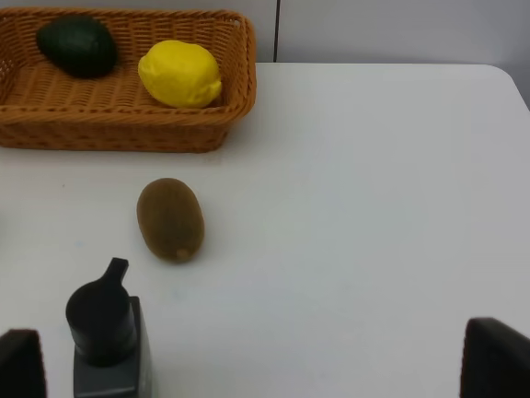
**Which side edge of the image is the kiwi not close to, left or right?**
Right.

**Rotate this image 180 degrees: would the pump bottle at pixel (109, 356) then appear lower than the kiwi?**
No.

**If a depth image from this camera shows near things brighter, would the pump bottle at pixel (109, 356) appear darker than the kiwi?**
No.

